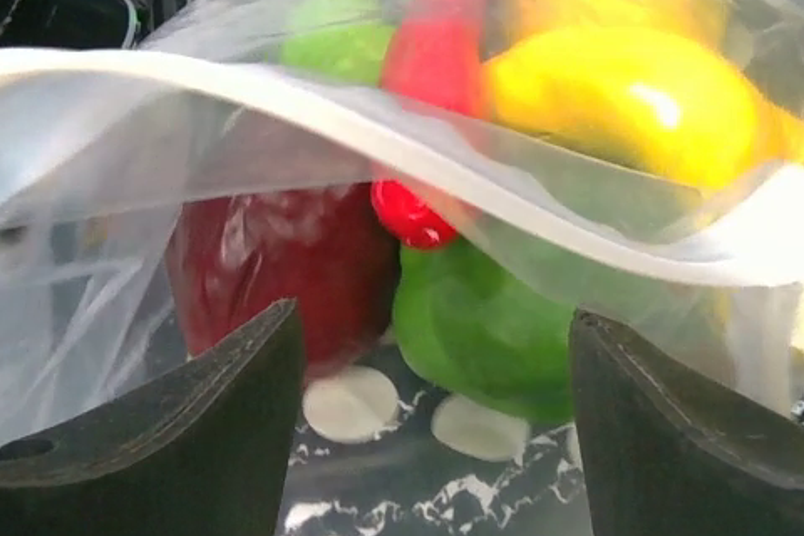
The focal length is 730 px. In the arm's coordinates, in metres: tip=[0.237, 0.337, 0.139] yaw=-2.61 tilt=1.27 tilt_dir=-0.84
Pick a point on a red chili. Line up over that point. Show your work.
Red chili: pixel (436, 62)
Spot straight below the gripper: (515, 342)
Offset right in the picture ≈ -0.014 m
Offset up in the picture ≈ 0.079 m
Picture right, in the arm's axes = (cos(yaw), sin(yaw)) = (cos(-2.61), sin(-2.61)) = (-0.862, -0.507)
Picture up, in the arm's axes = (-sin(yaw), cos(yaw)) = (0.507, -0.862)
Move = offset right * picture right + offset up * picture up = -0.014 * (-0.862, -0.507) + 0.079 * (0.507, -0.862) = (0.052, -0.061) m
Target = tip + move = (0.237, 0.337) + (0.052, -0.061) = (0.289, 0.276) m
Distance to move = sqrt(0.052^2 + (-0.061)^2) = 0.080 m
Lined up to begin with (within 0.02 m)? 0.080 >= 0.02, so no
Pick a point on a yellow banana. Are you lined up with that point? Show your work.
Yellow banana: pixel (620, 96)
Spot straight below the gripper: (515, 342)
Offset right in the picture ≈ 0.040 m
Offset up in the picture ≈ 0.051 m
Picture right, in the arm's axes = (cos(yaw), sin(yaw)) = (cos(-2.61), sin(-2.61)) = (-0.862, -0.507)
Picture up, in the arm's axes = (-sin(yaw), cos(yaw)) = (0.507, -0.862)
Move = offset right * picture right + offset up * picture up = 0.040 * (-0.862, -0.507) + 0.051 * (0.507, -0.862) = (-0.009, -0.064) m
Target = tip + move = (0.237, 0.337) + (-0.009, -0.064) = (0.228, 0.273) m
Distance to move = sqrt((-0.009)^2 + (-0.064)^2) = 0.065 m
Lined up (within 0.02 m)? 0.065 >= 0.02, so no
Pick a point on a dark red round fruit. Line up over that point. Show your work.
Dark red round fruit: pixel (277, 255)
Spot straight below the gripper: (515, 342)
Offset right in the picture ≈ -0.068 m
Offset up in the picture ≈ 0.030 m
Picture right, in the arm's axes = (cos(yaw), sin(yaw)) = (cos(-2.61), sin(-2.61)) = (-0.862, -0.507)
Picture up, in the arm's axes = (-sin(yaw), cos(yaw)) = (0.507, -0.862)
Move = offset right * picture right + offset up * picture up = -0.068 * (-0.862, -0.507) + 0.030 * (0.507, -0.862) = (0.074, 0.009) m
Target = tip + move = (0.237, 0.337) + (0.074, 0.009) = (0.311, 0.346) m
Distance to move = sqrt(0.074^2 + 0.009^2) = 0.075 m
Lined up to begin with (within 0.02 m)? 0.075 >= 0.02, so no
